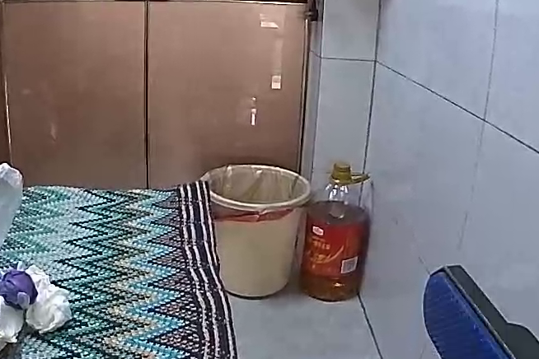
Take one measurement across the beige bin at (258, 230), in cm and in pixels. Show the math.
Actual size ≈ 35.3 cm
Opposite edges: (253, 164), (275, 294)
Size in pixels = √((275 - 253)² + (294 - 164)²) = 132 px
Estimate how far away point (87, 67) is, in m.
1.43
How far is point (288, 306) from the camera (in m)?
1.21
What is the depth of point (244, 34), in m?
1.39
